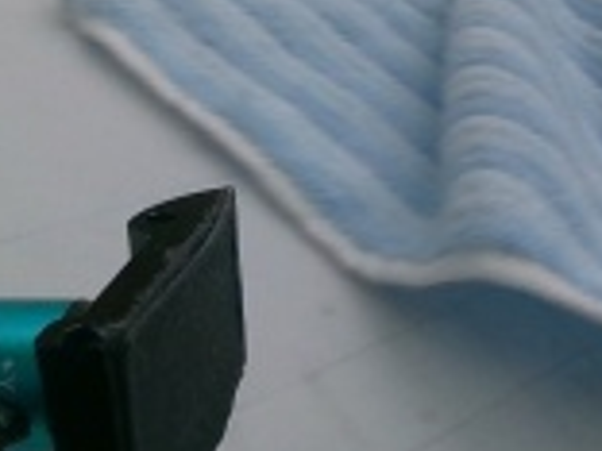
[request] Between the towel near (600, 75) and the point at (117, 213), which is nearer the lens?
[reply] the point at (117, 213)
